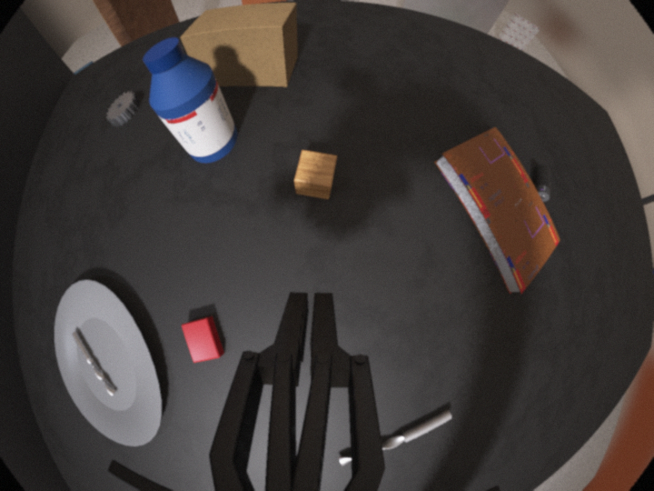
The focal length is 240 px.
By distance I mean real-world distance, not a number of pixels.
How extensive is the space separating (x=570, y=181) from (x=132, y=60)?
86.8cm

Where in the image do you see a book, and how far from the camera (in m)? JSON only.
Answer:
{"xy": [501, 205], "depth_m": 0.222}

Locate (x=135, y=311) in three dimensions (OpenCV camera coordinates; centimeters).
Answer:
(-20.5, 7.1, 19.6)

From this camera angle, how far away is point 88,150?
0.224 meters

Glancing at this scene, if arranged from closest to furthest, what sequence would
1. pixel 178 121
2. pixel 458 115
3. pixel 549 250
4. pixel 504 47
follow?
pixel 178 121
pixel 549 250
pixel 458 115
pixel 504 47

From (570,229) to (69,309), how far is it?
2.438 feet

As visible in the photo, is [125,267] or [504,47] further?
[504,47]

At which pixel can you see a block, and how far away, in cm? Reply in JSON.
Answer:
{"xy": [203, 339], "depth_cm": 18.5}

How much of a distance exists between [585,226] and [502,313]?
0.295 meters

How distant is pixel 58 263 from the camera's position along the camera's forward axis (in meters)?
0.192

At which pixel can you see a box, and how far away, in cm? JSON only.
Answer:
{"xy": [246, 43], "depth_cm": 18.3}

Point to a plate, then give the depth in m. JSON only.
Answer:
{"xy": [113, 359], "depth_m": 0.179}

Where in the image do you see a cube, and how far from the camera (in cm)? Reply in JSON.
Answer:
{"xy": [314, 174], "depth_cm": 20.0}

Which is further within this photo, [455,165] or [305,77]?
[305,77]

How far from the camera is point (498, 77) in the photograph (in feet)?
0.985

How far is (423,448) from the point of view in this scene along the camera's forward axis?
0.189 metres

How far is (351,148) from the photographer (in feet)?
0.794

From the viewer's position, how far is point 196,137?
183 mm

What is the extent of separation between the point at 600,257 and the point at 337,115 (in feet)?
1.829

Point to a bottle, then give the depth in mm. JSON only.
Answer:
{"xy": [190, 102], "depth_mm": 143}

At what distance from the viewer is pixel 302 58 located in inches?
10.46

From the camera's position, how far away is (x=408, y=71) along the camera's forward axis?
0.275 m

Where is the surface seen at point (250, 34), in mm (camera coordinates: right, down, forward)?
(-78, -215, 171)
